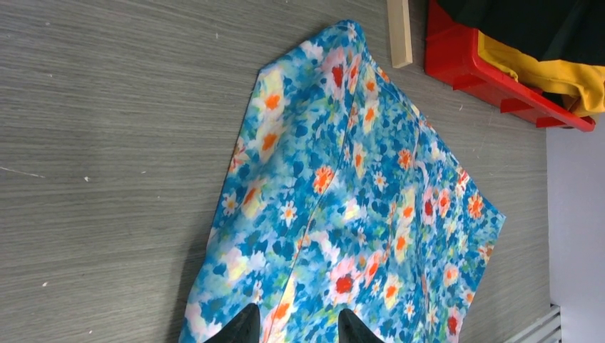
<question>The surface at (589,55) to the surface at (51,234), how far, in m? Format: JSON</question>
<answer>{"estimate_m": 0.464}</answer>
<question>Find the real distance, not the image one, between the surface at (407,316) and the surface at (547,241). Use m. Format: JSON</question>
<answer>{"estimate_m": 0.544}</answer>
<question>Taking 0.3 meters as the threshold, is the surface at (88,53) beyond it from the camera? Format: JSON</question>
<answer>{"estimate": false}</answer>
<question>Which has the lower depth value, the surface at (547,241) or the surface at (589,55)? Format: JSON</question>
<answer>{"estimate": "surface at (589,55)"}</answer>
